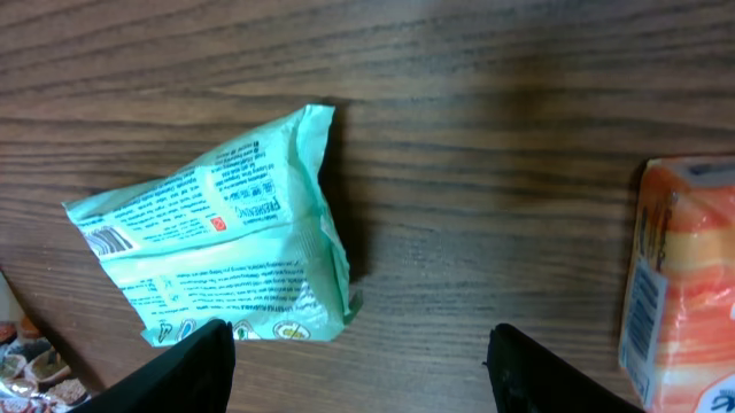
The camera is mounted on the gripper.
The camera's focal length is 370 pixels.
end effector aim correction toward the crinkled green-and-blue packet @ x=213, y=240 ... 52 mm to the left / 7 mm up
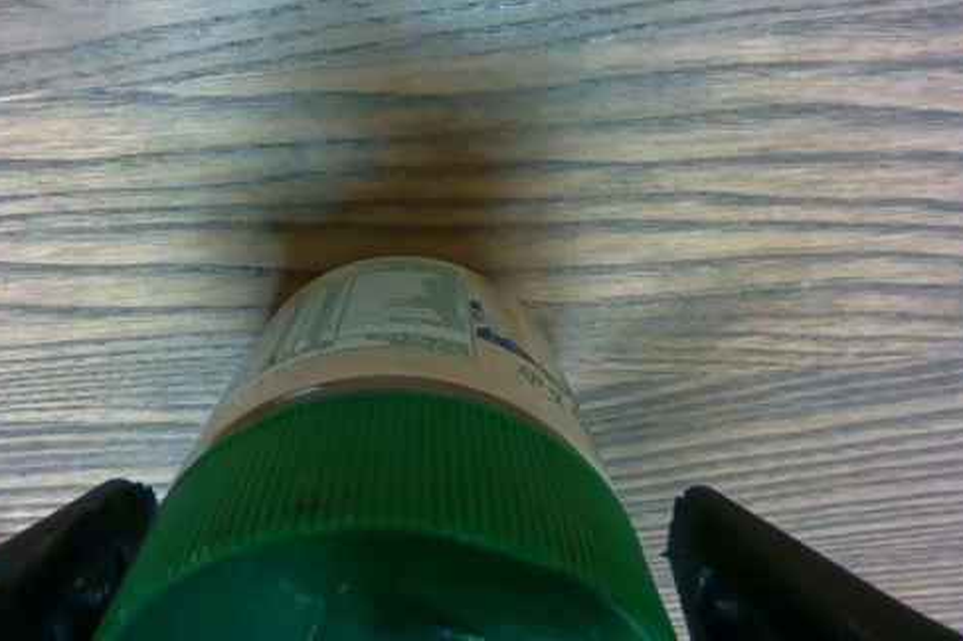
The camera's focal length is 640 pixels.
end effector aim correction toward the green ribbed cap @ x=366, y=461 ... 5 mm to the left / 27 mm up
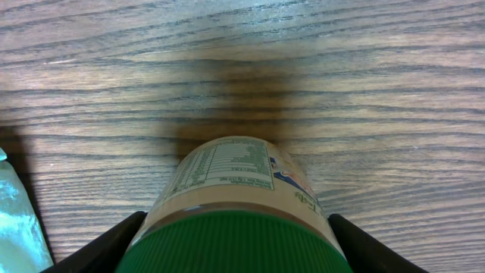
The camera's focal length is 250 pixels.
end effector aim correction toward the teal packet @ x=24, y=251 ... 108 mm to the left / 33 mm down
